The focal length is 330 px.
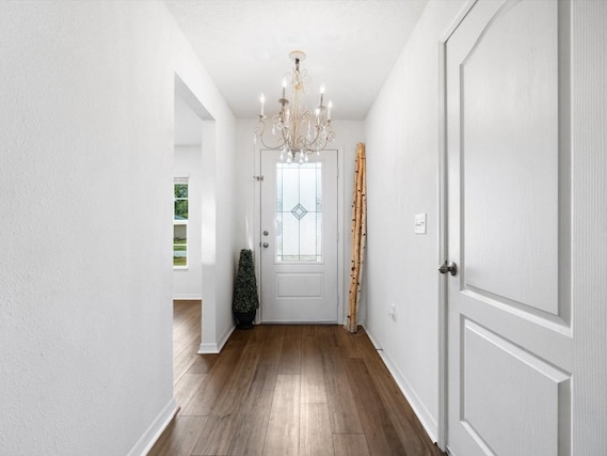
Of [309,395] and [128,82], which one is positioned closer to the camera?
[128,82]

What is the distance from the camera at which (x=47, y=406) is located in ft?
3.41

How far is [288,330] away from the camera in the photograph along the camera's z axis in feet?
12.4

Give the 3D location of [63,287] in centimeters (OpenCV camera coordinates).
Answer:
(-80, 20, 111)

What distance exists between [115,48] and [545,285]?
182 centimetres

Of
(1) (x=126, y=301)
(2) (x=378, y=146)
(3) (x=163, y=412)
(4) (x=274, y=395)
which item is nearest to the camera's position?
(1) (x=126, y=301)

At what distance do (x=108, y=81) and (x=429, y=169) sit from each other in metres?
1.61

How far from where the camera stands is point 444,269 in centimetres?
164

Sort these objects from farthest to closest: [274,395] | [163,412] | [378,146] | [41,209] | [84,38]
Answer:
[378,146] > [274,395] > [163,412] > [84,38] > [41,209]

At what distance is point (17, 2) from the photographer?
3.07 ft

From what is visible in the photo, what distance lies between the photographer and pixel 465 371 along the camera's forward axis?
1.49m

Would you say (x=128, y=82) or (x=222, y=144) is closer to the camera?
(x=128, y=82)

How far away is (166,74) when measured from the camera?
1.97 m

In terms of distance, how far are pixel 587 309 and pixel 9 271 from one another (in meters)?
1.53

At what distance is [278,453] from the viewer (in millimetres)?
1668

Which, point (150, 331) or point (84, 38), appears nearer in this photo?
point (84, 38)

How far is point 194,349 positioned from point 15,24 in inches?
112

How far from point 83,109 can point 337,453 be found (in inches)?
74.1

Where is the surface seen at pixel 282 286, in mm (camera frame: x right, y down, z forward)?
(-257, 710, 4046)

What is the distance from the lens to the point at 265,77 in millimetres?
2872

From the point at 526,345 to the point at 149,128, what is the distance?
190 cm

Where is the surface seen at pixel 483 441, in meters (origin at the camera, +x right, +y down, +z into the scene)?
(0.72, 0.85, 1.34)

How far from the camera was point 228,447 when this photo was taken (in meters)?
1.70
